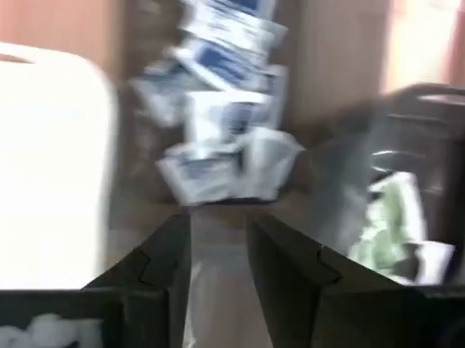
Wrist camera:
In the left-right direction, how far is the white packet at <199, 178> from the fingers? Answer in a sentence.
Seen from the wrist camera, the white packet at <199, 178> is offset from the fingertips by 8mm left.
depth of the white packet at <199, 178>
Answer in a sentence.
In camera coordinates, the white packet at <199, 178> has a depth of 227mm.
